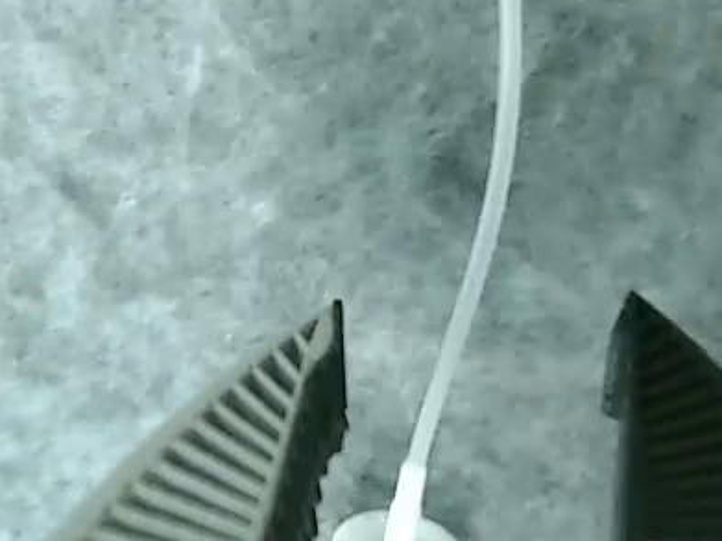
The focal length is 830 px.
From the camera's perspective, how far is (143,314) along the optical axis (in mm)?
151

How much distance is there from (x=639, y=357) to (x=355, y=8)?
71mm

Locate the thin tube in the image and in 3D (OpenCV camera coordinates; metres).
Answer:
(499, 159), at (0.023, -0.019, 0.137)

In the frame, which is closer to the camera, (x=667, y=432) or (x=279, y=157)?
(x=667, y=432)

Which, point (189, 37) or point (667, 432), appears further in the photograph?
point (189, 37)

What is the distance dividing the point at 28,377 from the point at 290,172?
61 mm

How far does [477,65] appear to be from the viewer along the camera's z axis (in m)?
0.134

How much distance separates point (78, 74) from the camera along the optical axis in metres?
0.143

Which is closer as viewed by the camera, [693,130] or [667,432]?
[667,432]

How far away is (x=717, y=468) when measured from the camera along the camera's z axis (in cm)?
9.2

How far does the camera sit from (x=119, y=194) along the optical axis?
0.147 metres

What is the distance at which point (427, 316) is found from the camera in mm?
144

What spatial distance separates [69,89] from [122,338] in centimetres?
4.4

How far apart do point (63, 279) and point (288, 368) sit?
0.059 metres

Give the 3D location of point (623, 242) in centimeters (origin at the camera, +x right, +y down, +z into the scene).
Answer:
(4.4, -0.5, 13.7)

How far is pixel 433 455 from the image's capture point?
0.489ft

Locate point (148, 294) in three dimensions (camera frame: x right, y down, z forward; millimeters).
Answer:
(-37, 4, 150)

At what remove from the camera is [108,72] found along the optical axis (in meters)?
0.143
